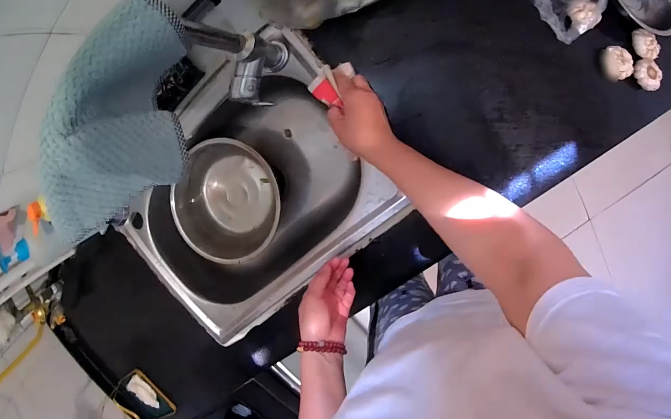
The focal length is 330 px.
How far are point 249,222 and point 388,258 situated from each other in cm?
30.7

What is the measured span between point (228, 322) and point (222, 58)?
49.9 cm

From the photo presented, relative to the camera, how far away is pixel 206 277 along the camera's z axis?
75.2cm

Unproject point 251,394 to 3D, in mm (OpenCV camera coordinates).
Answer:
(-233, 448, 721)

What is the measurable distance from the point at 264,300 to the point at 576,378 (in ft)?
1.790

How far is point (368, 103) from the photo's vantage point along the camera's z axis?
0.405m

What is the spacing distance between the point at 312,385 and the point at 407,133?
0.402 metres

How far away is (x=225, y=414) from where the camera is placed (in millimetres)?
793

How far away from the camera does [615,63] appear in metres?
0.348

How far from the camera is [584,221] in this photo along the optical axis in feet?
3.662

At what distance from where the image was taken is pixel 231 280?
2.406 feet

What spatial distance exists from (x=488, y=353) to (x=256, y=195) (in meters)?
0.560

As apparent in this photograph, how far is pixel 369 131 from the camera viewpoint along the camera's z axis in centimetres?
38.6

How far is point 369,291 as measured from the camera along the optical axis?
0.564 m

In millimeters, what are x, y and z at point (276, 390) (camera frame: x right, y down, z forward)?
(-159, 420, 695)

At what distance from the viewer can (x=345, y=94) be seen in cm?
41.8

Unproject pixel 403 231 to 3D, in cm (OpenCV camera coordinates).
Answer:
(11.2, 3.6, 53.5)
